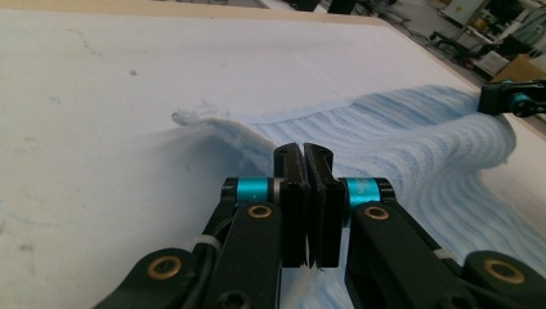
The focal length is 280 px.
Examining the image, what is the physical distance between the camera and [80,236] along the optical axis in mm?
131

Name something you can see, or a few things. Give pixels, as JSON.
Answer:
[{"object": "towel", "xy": [412, 140]}]

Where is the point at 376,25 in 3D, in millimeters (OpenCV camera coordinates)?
(208, -255, 551)

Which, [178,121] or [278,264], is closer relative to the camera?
[278,264]

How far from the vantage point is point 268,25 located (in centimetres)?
36.5

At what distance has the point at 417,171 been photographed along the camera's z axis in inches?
7.11

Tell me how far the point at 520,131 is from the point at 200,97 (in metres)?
0.473

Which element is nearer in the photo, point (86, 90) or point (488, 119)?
point (86, 90)

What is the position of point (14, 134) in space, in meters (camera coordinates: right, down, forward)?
(-0.143, -0.010, 0.154)

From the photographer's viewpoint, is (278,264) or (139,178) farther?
(139,178)

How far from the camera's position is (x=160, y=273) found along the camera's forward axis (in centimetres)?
5.3

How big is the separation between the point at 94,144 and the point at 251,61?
0.175 metres

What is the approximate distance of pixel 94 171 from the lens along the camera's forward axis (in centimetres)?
15.4

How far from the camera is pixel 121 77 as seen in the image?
0.692 ft

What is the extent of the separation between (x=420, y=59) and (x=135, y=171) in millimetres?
501

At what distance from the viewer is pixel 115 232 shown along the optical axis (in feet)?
0.450

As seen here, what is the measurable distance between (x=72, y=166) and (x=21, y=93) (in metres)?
0.068

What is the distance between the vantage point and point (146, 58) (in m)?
0.235
